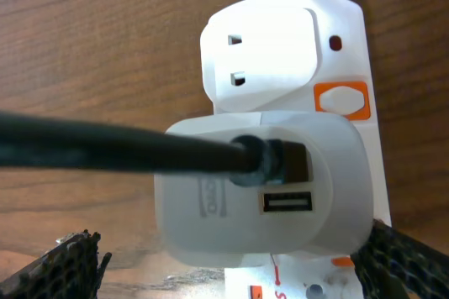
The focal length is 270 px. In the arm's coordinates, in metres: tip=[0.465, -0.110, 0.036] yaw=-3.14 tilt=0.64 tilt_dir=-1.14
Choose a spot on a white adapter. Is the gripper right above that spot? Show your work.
White adapter: pixel (229, 223)
Going straight down, the gripper lands at: (212, 250)
Gap right in the image ≈ 0.010 m
Gap up in the image ≈ 0.011 m
Image right, in the arm's axes = (cos(yaw), sin(yaw)) = (cos(-3.14), sin(-3.14)) = (-1.000, -0.002)
Image up, in the arm's axes = (-sin(yaw), cos(yaw)) = (0.002, -1.000)
Move = gap right × image right + gap up × image up = 0.010 × (-1.000, -0.002) + 0.011 × (0.002, -1.000) = (-0.010, -0.011) m
Target = tip + move = (0.465, -0.110) + (-0.010, -0.011) = (0.455, -0.121) m
Distance to move = √((-0.010)² + (-0.011)²) = 0.015 m
Lined up (within 0.02 m)? 0.015 < 0.02, so yes
